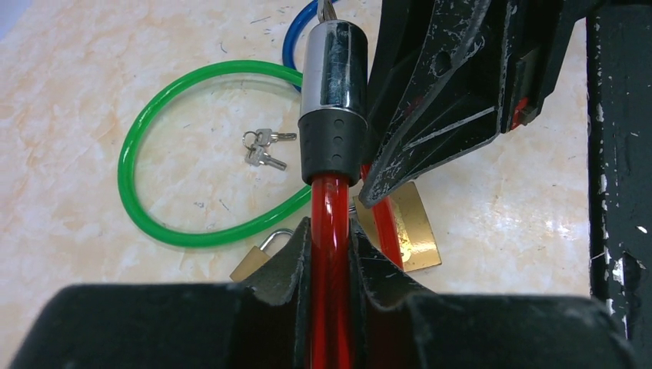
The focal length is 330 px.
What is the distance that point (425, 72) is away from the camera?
0.134 metres

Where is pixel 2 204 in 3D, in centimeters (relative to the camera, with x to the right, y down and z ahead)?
(-33.7, 2.1, 33.8)

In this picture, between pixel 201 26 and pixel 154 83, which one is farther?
pixel 201 26

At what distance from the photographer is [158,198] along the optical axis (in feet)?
1.016

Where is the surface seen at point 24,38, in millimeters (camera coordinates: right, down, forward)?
(-415, -198, 445)

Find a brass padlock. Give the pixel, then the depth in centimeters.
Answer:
(410, 223), 24.5 centimeters

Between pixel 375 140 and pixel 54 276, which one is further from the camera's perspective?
pixel 54 276

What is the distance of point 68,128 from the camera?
0.366m

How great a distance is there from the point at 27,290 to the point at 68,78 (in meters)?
0.253

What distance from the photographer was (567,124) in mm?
273

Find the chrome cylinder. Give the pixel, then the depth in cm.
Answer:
[332, 69], 11.7 cm

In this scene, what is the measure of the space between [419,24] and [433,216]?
161 millimetres

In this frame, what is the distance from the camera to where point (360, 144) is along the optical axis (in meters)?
0.113

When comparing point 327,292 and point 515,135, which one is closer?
point 327,292

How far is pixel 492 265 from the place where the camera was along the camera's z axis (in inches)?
9.46

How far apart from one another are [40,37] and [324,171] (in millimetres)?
548

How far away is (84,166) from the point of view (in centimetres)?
34.0

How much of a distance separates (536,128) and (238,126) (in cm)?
26.8

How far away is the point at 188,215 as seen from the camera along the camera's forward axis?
297 millimetres
